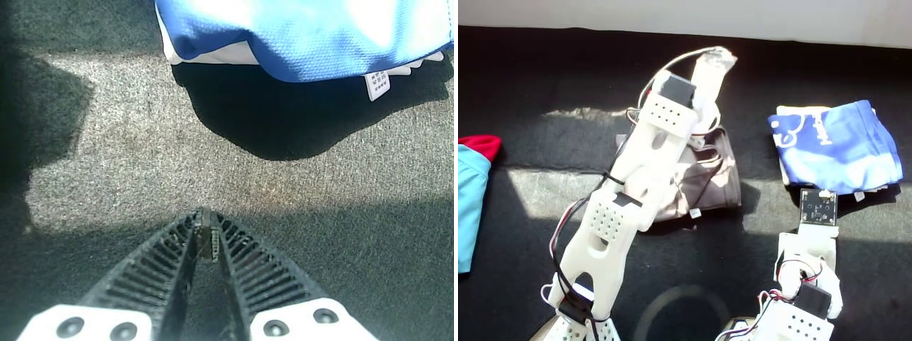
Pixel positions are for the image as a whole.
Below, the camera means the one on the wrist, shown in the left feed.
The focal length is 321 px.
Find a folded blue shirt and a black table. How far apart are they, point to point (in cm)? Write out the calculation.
Folded blue shirt: pixel (298, 36), depth ≈ 13.4 cm
Black table: pixel (107, 128), depth ≈ 16.1 cm
Difference across the image ≈ 9.6 cm
Depth difference = 16.1 - 13.4 = 2.7 cm
Distance = √(difference across the image² + depth difference²) = √(9.6² + 2.7²) = 10.0 cm
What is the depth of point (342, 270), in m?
0.168
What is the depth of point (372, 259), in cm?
17.3
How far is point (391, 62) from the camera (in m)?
0.165
